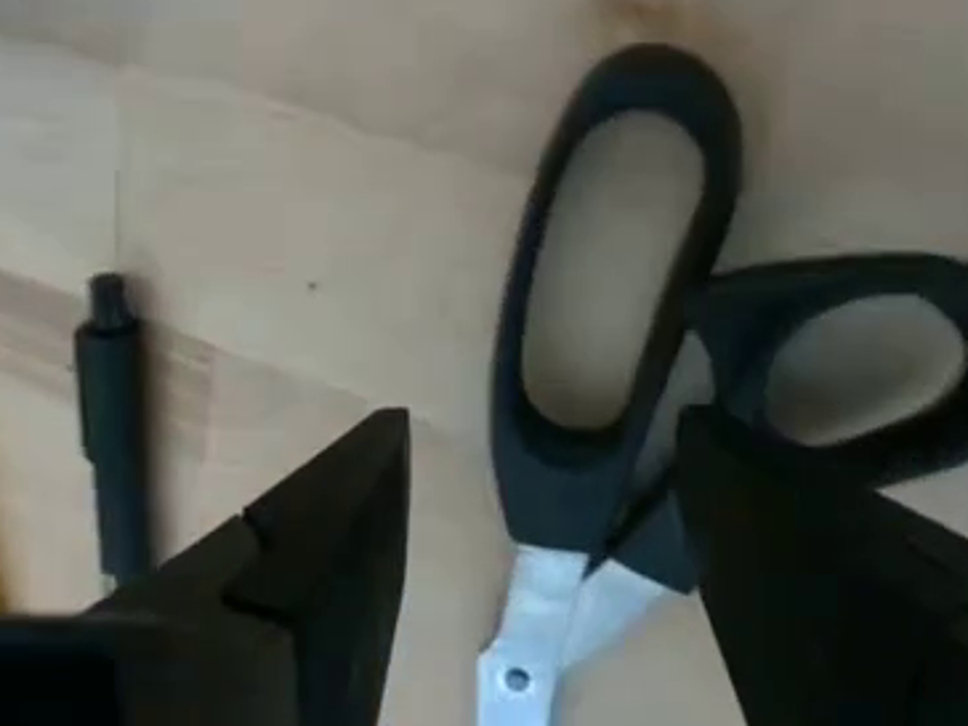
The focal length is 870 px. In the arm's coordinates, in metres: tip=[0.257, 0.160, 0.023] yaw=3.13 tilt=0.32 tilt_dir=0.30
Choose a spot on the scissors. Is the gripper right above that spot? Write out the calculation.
Scissors: pixel (743, 336)
Where the gripper would land: (584, 333)
Gap right in the image ≈ 0.023 m
Gap up in the image ≈ 0.008 m
Image right, in the arm's axes = (cos(yaw), sin(yaw)) = (cos(3.13), sin(3.13)) = (-1.000, 0.012)
Image up, in the arm's axes = (-sin(yaw), cos(yaw)) = (-0.012, -1.000)
Move = gap right · image right + gap up · image up = 0.023 · (-1.000, 0.012) + 0.008 · (-0.012, -1.000) = (-0.023, -0.008) m
Target = tip + move = (0.257, 0.160) + (-0.023, -0.008) = (0.234, 0.152) m
Distance to move = √((-0.023)² + (-0.008)²) = 0.024 m
Lined up (within 0.02 m)? 0.024 ≥ 0.02, so no
